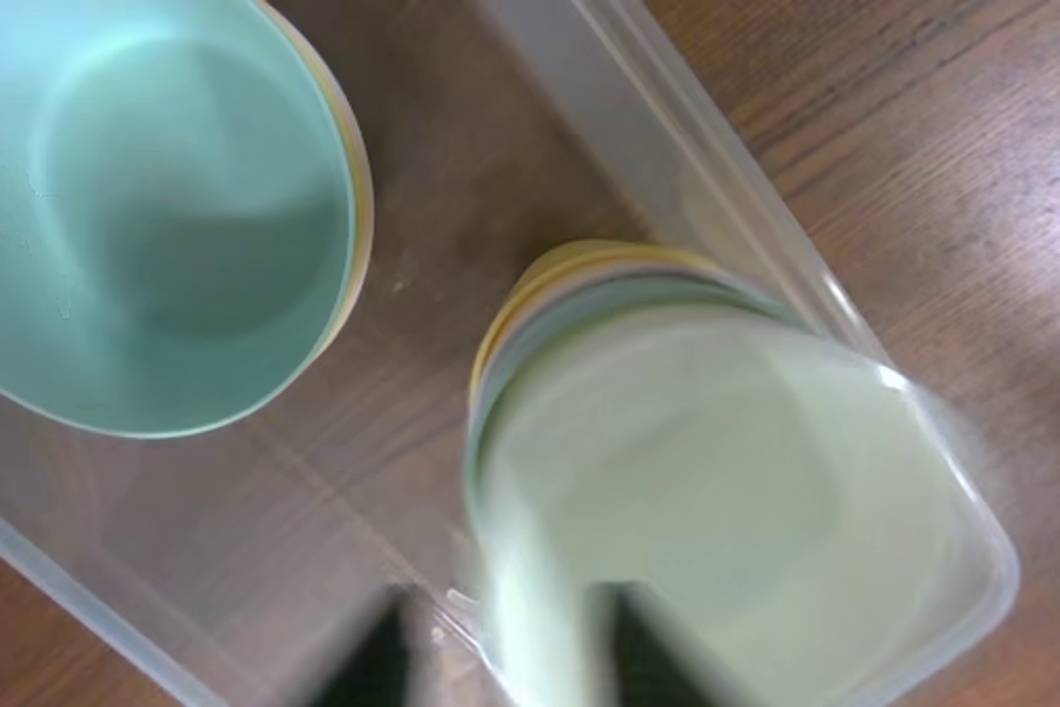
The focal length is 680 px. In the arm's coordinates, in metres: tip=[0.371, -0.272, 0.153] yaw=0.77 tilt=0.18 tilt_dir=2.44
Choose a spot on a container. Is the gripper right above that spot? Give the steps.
Container: pixel (214, 542)
Going straight down, the gripper lands at: (524, 352)
Offset right in the picture ≈ -0.125 m
Offset up in the picture ≈ -0.082 m
Picture right, in the arm's axes = (cos(yaw), sin(yaw)) = (cos(0.77), sin(0.77)) = (0.718, 0.696)
Picture up, in the arm's axes = (-sin(yaw), cos(yaw)) = (-0.696, 0.718)
Move = offset right · picture right + offset up · picture up = -0.125 · (0.718, 0.696) + (-0.082) · (-0.696, 0.718) = (-0.033, -0.146) m
Target = tip + move = (0.371, -0.272) + (-0.033, -0.146) = (0.338, -0.418) m
Length of the move = √((-0.033)² + (-0.146)²) = 0.150 m
Lined up (within 0.02 m)? 0.150 ≥ 0.02, so no
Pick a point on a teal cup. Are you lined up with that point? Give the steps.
Teal cup: pixel (103, 166)
Going straight down, the gripper lands at: (524, 352)
Offset right in the picture ≈ -0.129 m
Offset up in the picture ≈ 0.064 m
Picture right, in the arm's axes = (cos(yaw), sin(yaw)) = (cos(0.77), sin(0.77)) = (0.718, 0.696)
Picture up, in the arm's axes = (-sin(yaw), cos(yaw)) = (-0.696, 0.718)
Move = offset right · picture right + offset up · picture up = -0.129 · (0.718, 0.696) + 0.064 · (-0.696, 0.718) = (-0.137, -0.044) m
Target = tip + move = (0.371, -0.272) + (-0.137, -0.044) = (0.234, -0.316) m
Length of the move = √((-0.137)² + (-0.044)²) = 0.144 m
Lined up (within 0.02 m)? 0.144 ≥ 0.02, so no
